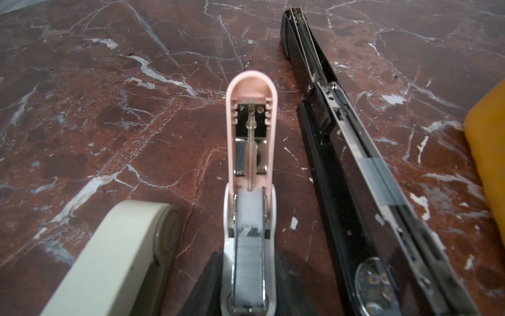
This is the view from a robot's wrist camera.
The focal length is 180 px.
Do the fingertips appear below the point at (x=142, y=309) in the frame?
no
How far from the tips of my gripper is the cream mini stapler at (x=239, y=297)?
approximately 2.2 cm
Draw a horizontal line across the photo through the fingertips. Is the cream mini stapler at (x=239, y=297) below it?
yes
